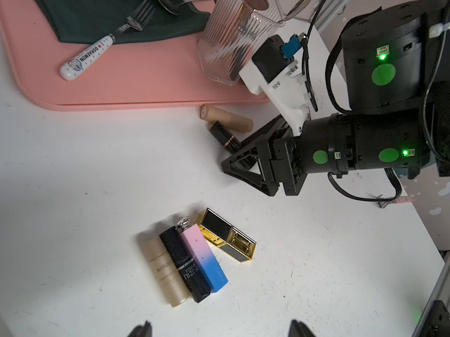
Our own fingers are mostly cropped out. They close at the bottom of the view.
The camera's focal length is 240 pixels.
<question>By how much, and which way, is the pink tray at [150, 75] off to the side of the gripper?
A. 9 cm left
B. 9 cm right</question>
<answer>A</answer>
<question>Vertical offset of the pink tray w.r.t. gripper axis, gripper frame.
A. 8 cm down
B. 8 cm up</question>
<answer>B</answer>
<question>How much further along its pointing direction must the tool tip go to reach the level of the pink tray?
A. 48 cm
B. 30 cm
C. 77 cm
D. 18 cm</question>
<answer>B</answer>
